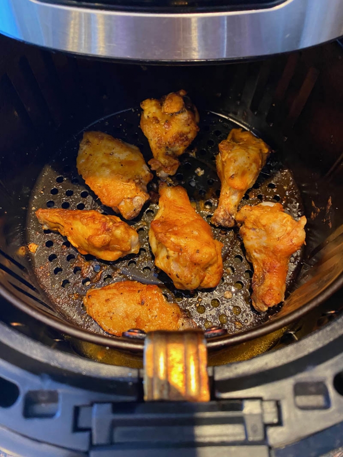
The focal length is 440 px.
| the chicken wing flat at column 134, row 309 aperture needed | 4.2 cm |
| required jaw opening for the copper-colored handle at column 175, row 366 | 3.6 cm |
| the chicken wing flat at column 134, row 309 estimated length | 8.5 cm |
